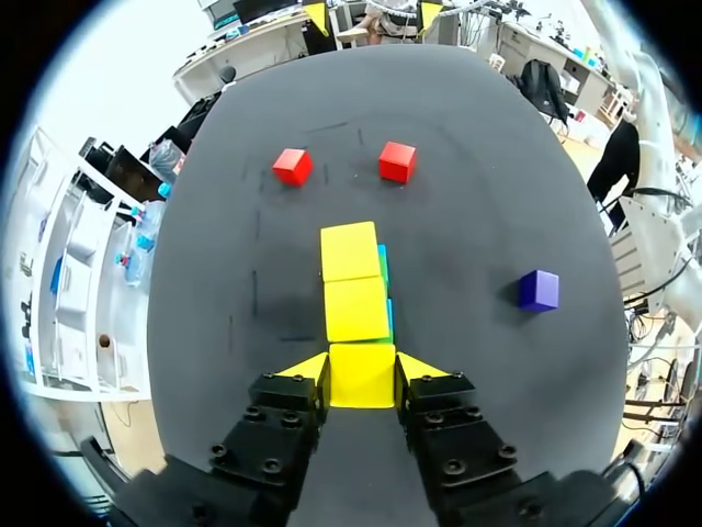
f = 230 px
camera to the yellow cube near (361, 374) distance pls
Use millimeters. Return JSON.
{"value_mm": 105}

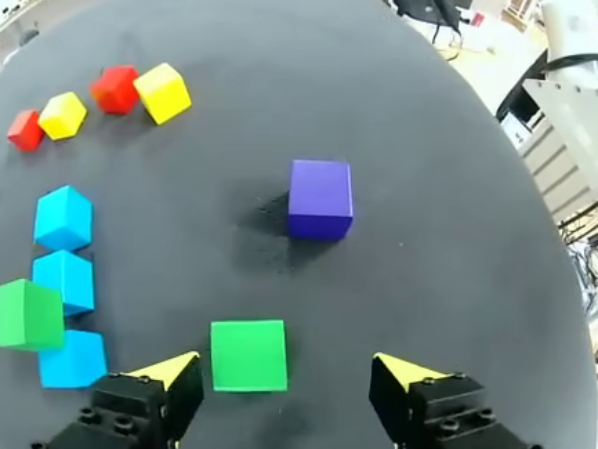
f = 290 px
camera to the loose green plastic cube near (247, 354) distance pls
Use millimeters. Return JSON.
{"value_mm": 107}

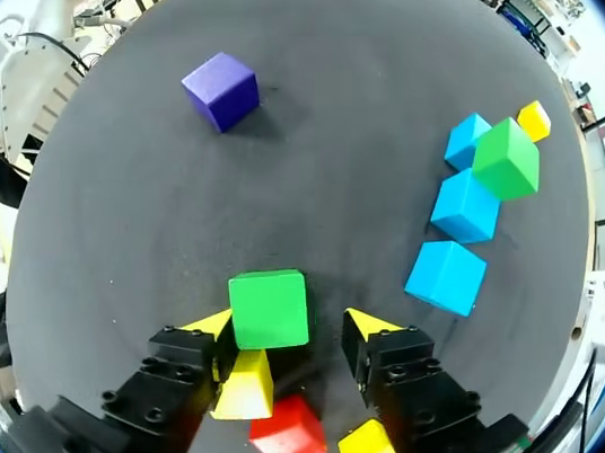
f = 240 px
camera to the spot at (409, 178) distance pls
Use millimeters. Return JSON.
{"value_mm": 129}

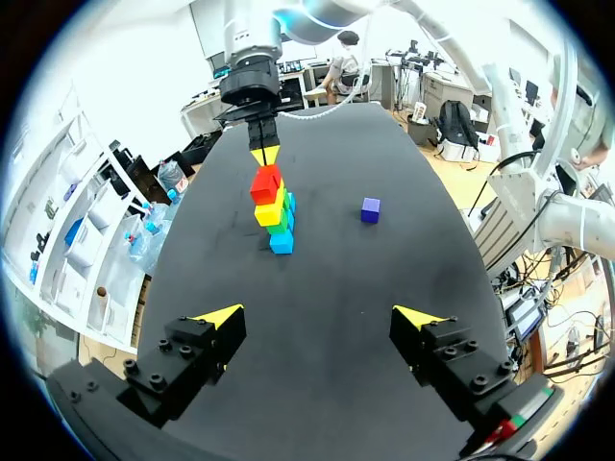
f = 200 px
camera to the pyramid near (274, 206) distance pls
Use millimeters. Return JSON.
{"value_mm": 285}

